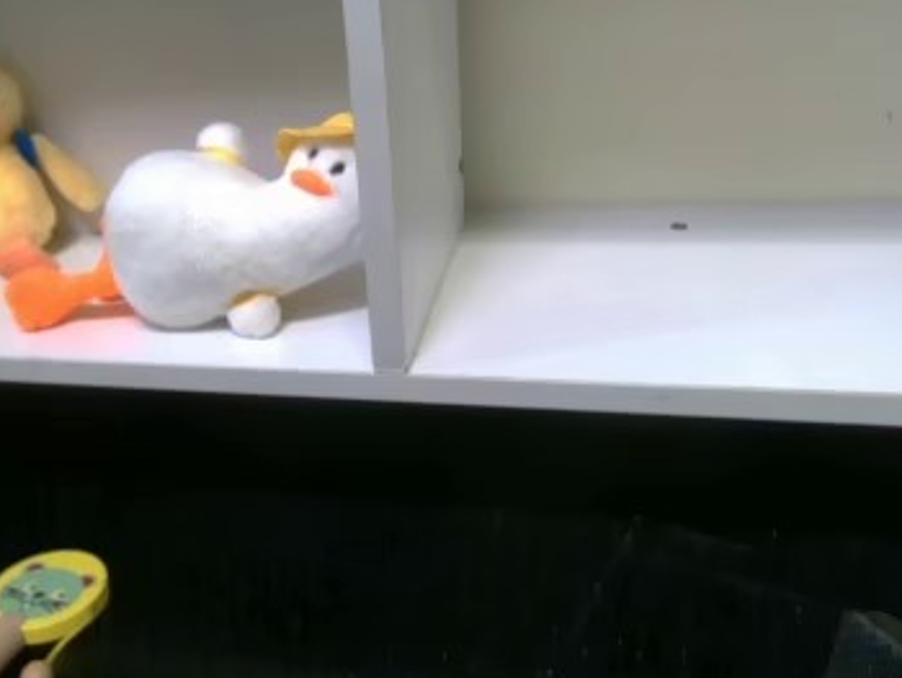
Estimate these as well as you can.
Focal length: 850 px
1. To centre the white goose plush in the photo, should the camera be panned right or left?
Left.
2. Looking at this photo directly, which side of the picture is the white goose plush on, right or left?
Left.
